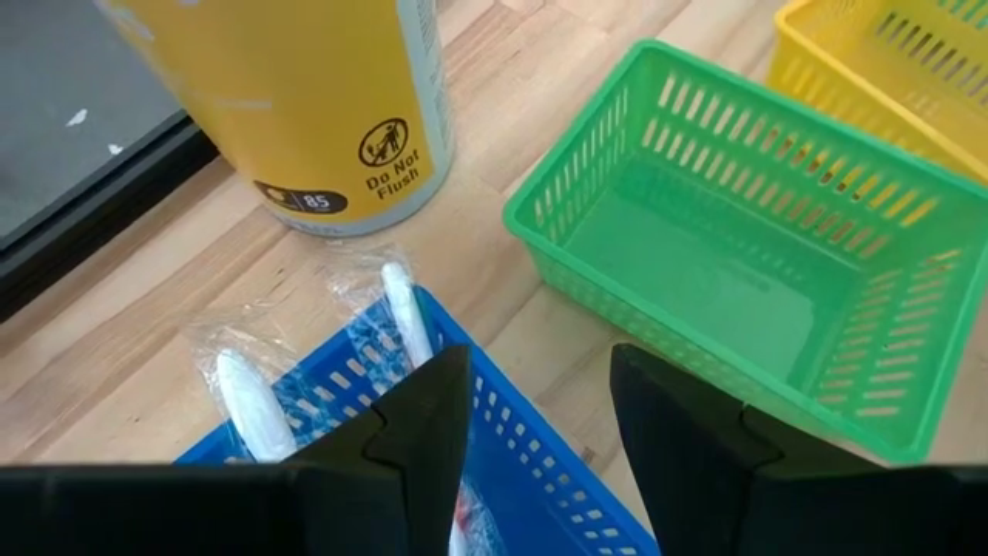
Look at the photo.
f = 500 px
How far laterally do the gripper fingers have to travel to be aligned with the green bin at (758, 278)?
A: right 10.9 cm B: left 10.9 cm
Answer: A: right 10.9 cm
Which way should you move, and how far in each direction, so you point directly at the white-and-yellow canister at (334, 107)?
A: right 6.6 cm, then up 5.3 cm B: left 6.6 cm, then down 5.3 cm C: left 6.6 cm, then up 5.3 cm D: right 6.6 cm, then down 5.3 cm
Answer: C: left 6.6 cm, then up 5.3 cm
Estimate the distance between the fingertips and the blue bin at (530, 473).
A: 18.1 cm B: 8.5 cm
Answer: B: 8.5 cm
Along the approach axis only, how far from the fingertips to the white-and-yellow canister at (334, 107)?
A: 11.8 cm B: 8.1 cm C: 5.6 cm D: 17.1 cm
Answer: B: 8.1 cm
